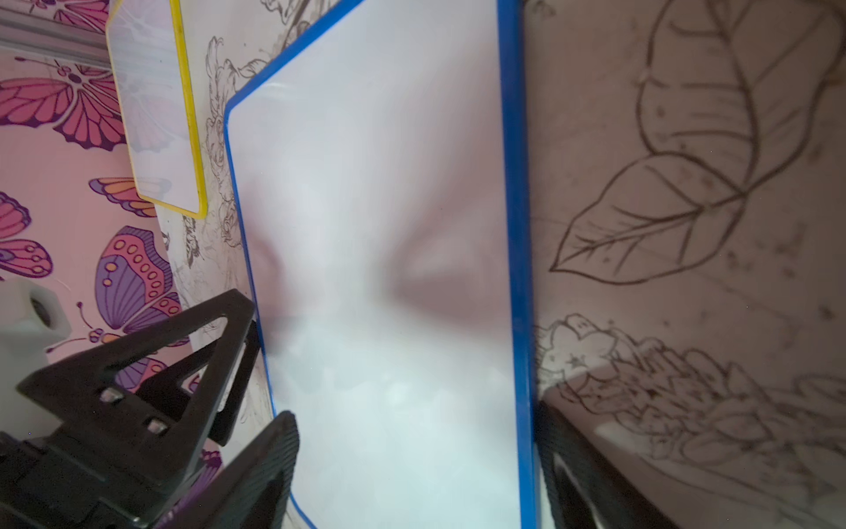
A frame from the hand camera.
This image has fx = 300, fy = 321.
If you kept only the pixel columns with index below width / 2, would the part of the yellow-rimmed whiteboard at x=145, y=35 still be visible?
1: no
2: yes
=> 2: yes
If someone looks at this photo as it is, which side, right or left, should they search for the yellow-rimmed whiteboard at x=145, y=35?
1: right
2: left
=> 2: left
